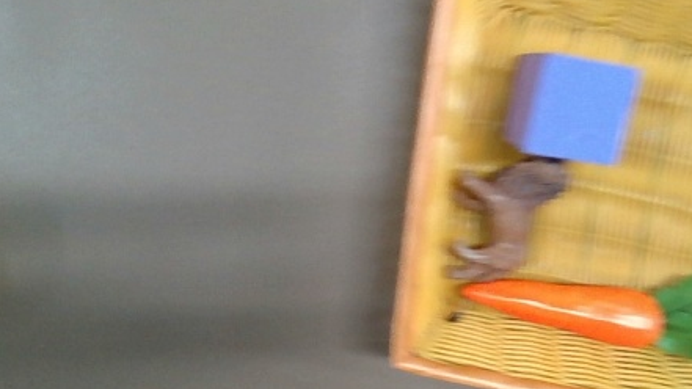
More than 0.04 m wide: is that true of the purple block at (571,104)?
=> Yes.
